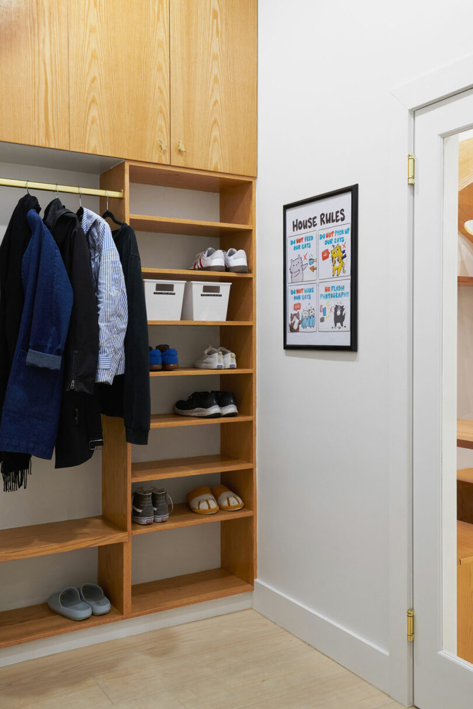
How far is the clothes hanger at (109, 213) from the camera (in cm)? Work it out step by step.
Edges: (122, 192), (119, 226)
True size across the view ≈ 14.4 cm
Apparent size = √((122 − 119)² + (226 − 192)²) = 34 px
Focal length ≈ 610 px
Depth = focal length × true size / apparent size = 610 × 14.4 / 34 = 258.4 cm
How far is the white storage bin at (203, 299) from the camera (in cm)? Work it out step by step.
Edges: (183, 301), (228, 301)
True size across the view ≈ 20.5 cm
Apparent size = 228 − 183 = 45 px
Depth = focal length × true size / apparent size = 610 × 20.5 / 45 = 277.9 cm
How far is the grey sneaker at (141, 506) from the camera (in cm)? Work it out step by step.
Edges: (143, 487), (143, 525)
True size across the view ≈ 16.2 cm
Apparent size = 525 − 487 = 38 px
Depth = focal length × true size / apparent size = 610 × 16.2 / 38 = 260.1 cm
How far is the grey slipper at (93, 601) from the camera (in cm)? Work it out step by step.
Edges: (85, 583), (105, 614)
True size across the view ≈ 15.7 cm
Apparent size = √((105 − 85)² + (614 − 583)²) = 37 px
Depth = focal length × true size / apparent size = 610 × 15.7 / 37 = 258.8 cm
